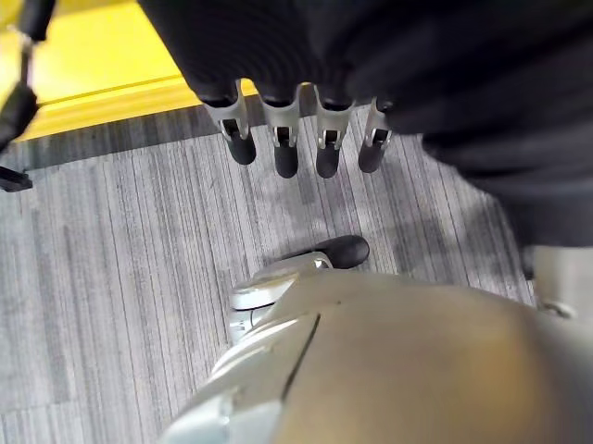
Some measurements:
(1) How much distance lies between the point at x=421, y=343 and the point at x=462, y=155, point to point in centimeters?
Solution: Around 6.0 centimeters.
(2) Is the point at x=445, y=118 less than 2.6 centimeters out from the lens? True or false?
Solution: False.
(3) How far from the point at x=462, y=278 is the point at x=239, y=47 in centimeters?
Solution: Around 62.8 centimeters.
